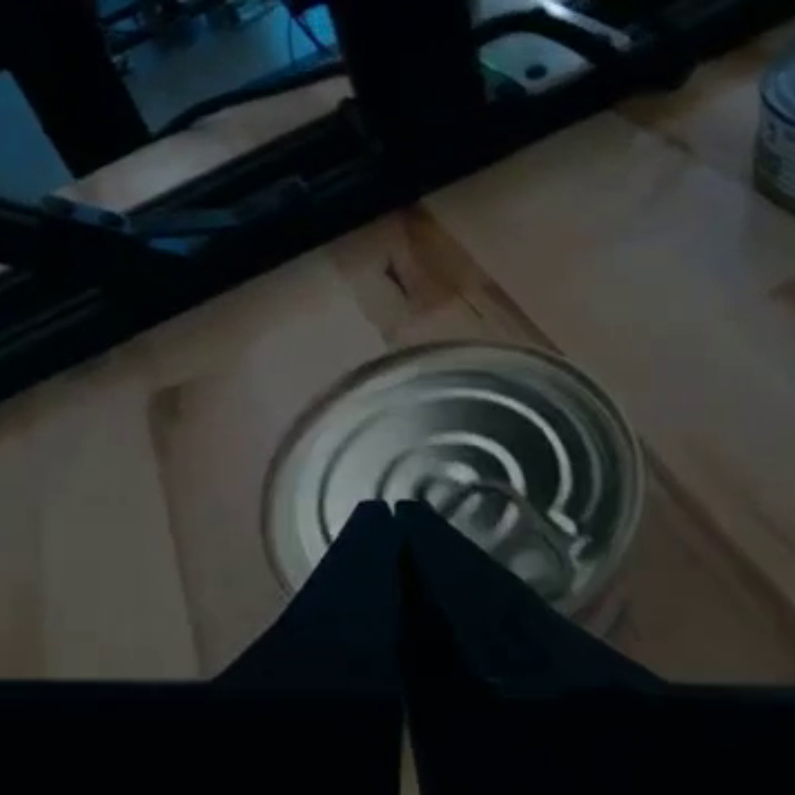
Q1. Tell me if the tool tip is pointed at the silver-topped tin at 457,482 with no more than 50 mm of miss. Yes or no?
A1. yes

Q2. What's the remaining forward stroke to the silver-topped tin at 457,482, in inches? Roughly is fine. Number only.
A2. 2

